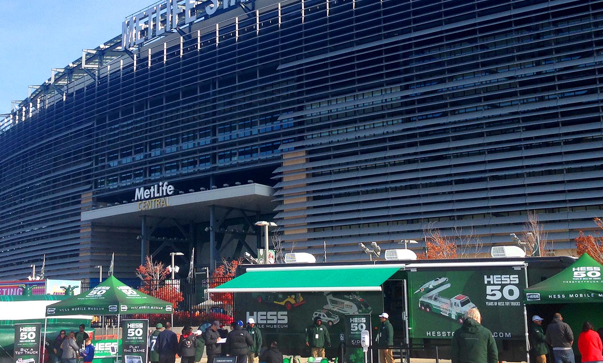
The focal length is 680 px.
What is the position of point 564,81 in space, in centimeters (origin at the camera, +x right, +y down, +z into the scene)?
(1352, -513, 3603)

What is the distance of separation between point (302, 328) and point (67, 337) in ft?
22.7

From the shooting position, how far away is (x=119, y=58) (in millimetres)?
59574

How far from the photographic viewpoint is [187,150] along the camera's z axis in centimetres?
5198

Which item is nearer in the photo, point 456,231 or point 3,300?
point 3,300

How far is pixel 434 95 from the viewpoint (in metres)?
39.9

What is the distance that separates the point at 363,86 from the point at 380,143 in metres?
3.93

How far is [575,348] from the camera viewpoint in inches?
673

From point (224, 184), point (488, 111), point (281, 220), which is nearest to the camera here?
point (488, 111)

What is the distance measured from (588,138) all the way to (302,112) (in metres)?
17.9

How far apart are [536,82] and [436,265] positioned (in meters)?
21.6

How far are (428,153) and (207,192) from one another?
58.0ft

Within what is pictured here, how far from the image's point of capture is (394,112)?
41.2 metres

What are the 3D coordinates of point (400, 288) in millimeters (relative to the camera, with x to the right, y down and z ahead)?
(2928, 3162, 20265)

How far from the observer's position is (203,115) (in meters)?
51.6

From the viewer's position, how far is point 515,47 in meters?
37.7

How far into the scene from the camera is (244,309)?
2133 centimetres

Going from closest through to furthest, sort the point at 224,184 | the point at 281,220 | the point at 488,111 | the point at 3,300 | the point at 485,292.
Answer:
the point at 485,292 → the point at 3,300 → the point at 488,111 → the point at 281,220 → the point at 224,184

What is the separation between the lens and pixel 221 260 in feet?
203

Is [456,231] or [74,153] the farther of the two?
[74,153]

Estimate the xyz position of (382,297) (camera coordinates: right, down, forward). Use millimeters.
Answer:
(2301, 3297, 19485)

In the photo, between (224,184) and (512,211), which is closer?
(512,211)

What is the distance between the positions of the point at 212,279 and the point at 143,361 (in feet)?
36.6
